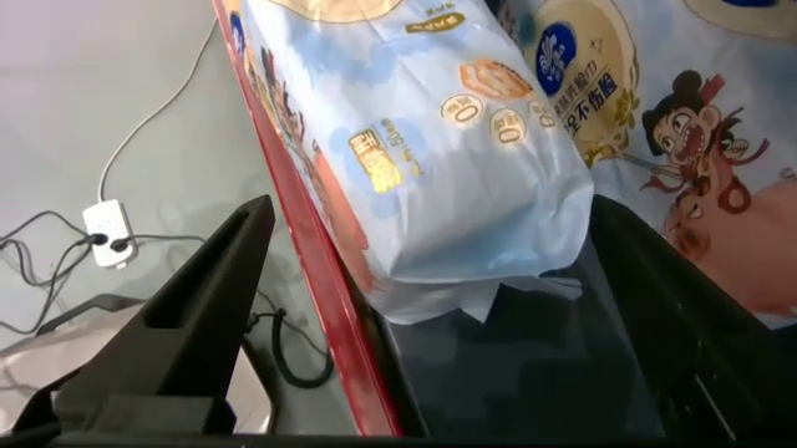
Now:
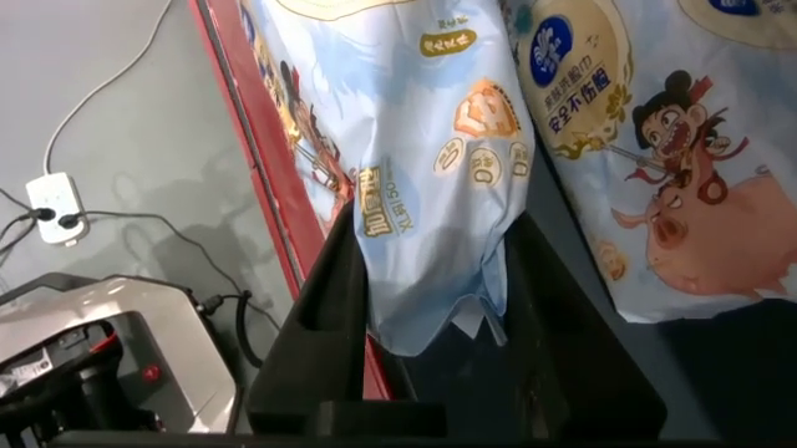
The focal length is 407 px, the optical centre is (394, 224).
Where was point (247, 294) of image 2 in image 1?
[282, 312]
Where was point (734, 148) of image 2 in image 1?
[753, 151]
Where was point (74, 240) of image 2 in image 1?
[124, 263]
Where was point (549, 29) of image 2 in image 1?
[553, 36]
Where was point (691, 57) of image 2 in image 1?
[700, 56]
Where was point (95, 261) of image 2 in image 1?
[142, 283]
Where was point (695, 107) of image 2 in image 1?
[707, 109]
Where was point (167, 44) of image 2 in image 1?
[207, 75]
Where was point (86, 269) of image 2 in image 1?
[134, 290]
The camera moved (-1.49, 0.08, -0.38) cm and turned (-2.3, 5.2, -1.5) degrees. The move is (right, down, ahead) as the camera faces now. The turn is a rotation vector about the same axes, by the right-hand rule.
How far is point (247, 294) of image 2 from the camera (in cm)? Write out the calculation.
Match in image 1: (282, 312)
Lens distortion: small
With the camera's turn undone = (282, 312) rotated by (2.3, -5.2, 1.5) degrees = (240, 294)
Disparity in x = 240 - 247 = -7 px, too small to triangulate
Depth by eye ~ 103.1 cm
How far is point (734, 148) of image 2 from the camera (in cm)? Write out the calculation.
Match in image 1: (753, 151)
Lens distortion: small
With the camera's turn undone = (753, 151) rotated by (2.3, -5.2, 1.5) degrees = (696, 148)
Disparity in x = 696 - 734 = -38 px
Pixels from centre = 696 - 394 = 302 px
Depth = (focal length * move right - pixels from centre * move ahead) / disparity = (407 * (-1.49) - 302 * (-0.38)) / (-38) = (-606.43 - (-114.76)) / (-38) = -491.67 / (-38) = 12.9 cm
